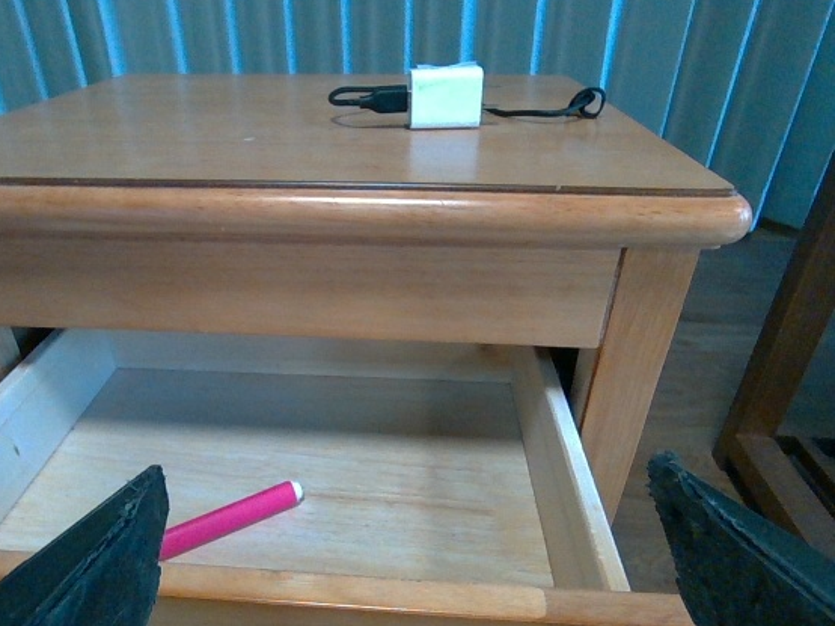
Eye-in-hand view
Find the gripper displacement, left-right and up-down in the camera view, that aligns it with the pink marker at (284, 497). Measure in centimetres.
5.3 centimeters left; 20.7 centimeters down.
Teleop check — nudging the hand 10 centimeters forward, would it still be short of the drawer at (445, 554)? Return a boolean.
True
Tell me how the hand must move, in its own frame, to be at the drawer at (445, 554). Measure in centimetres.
4.7 centimeters right; 21.9 centimeters down; 17.4 centimeters forward.
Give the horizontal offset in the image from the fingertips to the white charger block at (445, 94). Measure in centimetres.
5.0 centimeters right.
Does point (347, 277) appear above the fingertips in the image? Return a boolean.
True.
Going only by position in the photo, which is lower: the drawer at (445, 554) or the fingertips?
The drawer at (445, 554).
